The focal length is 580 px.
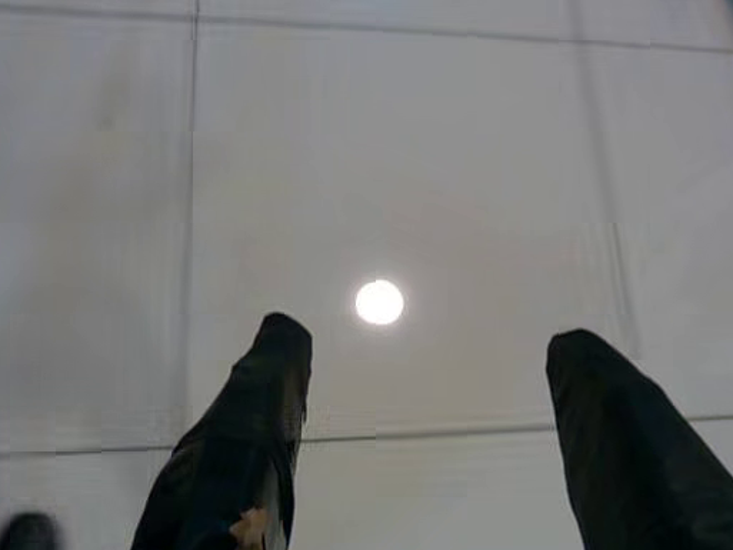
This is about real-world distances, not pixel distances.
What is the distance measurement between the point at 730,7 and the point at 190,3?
852mm

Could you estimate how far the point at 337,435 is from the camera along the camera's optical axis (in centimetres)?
65.1

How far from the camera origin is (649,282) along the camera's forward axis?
0.78 metres

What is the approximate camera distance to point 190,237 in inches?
27.55

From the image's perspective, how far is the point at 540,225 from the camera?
0.78m

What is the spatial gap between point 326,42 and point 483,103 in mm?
238

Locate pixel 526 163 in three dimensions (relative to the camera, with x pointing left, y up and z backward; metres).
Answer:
(-0.224, 0.155, -0.806)

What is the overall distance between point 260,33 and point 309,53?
0.236ft

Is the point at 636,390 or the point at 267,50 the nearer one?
the point at 636,390

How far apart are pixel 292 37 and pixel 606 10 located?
49.3 cm

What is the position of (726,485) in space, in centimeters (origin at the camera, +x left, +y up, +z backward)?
(-4.1, -2.4, -6.5)

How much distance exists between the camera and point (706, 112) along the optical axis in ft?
2.86

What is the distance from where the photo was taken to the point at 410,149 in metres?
0.79

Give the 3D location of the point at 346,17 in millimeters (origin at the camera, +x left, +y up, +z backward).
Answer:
(28, 367, -834)

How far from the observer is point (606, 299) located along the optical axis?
0.77 meters

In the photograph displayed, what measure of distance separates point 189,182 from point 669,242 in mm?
653

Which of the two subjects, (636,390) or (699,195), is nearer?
(636,390)

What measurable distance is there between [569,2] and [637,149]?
0.26 m

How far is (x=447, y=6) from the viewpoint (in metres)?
0.86

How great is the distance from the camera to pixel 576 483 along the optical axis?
0.09 metres
